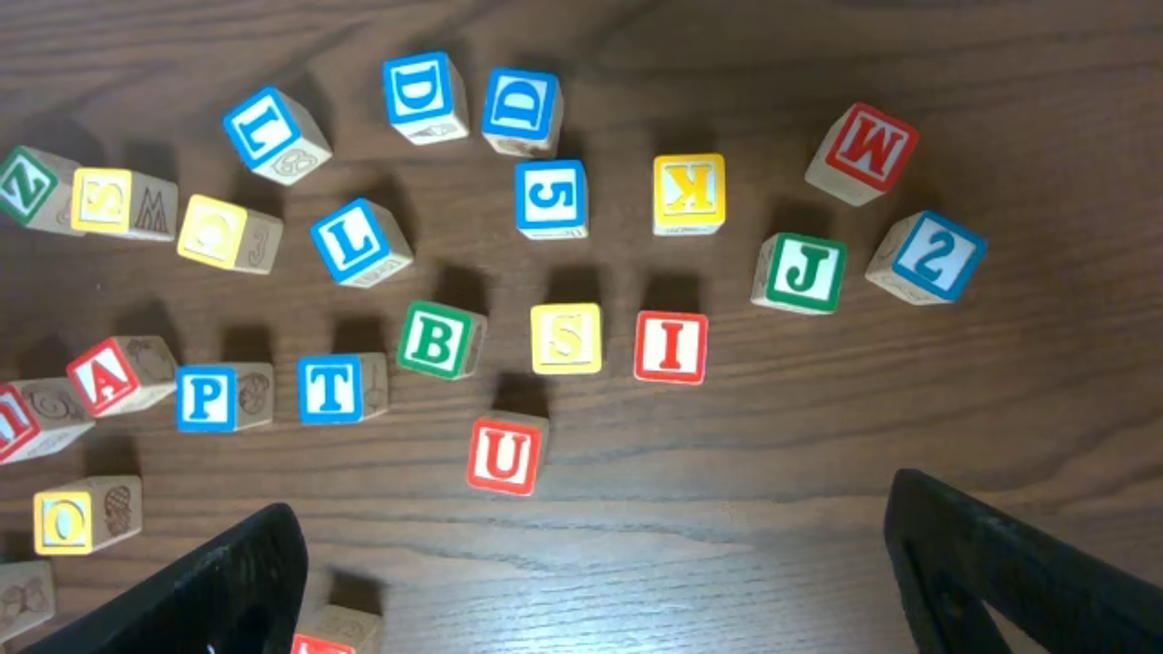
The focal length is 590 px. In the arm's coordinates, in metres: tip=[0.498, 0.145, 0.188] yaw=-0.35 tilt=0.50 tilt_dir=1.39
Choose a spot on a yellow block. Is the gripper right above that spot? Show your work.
Yellow block: at (567, 324)
Spot straight below the gripper: (615, 421)
Error right in the picture: about -0.019 m
Error up in the picture: about 0.045 m
Picture right, in the arm's axes = (cos(yaw), sin(yaw)) = (cos(-0.35), sin(-0.35)) = (0.939, -0.343)
Picture up, in the arm's axes = (-sin(yaw), cos(yaw)) = (0.343, 0.939)
Move = error right * picture right + error up * picture up = -0.019 * (0.939, -0.343) + 0.045 * (0.343, 0.939) = (-0.002, 0.049) m
Goal = tip + move = (0.498, 0.145) + (-0.002, 0.049) = (0.496, 0.194) m
Length of the move = sqrt((-0.002)^2 + 0.049^2) = 0.049 m
Lined up (within 0.02 m)? 0.049 >= 0.02, so no
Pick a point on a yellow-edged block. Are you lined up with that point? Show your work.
Yellow-edged block: at (687, 173)
Spot straight below the gripper: (615, 421)
Error right in the picture: about 0.033 m
Error up in the picture: about 0.110 m
Picture right, in the arm's axes = (cos(yaw), sin(yaw)) = (cos(-0.35), sin(-0.35)) = (0.939, -0.343)
Picture up, in the arm's axes = (-sin(yaw), cos(yaw)) = (0.343, 0.939)
Move = error right * picture right + error up * picture up = 0.033 * (0.939, -0.343) + 0.110 * (0.343, 0.939) = (0.069, 0.092) m
Goal = tip + move = (0.498, 0.145) + (0.069, 0.092) = (0.567, 0.237) m
Length of the move = sqrt(0.069^2 + 0.092^2) = 0.115 m
Lined up (within 0.02 m)? 0.115 >= 0.02, so no
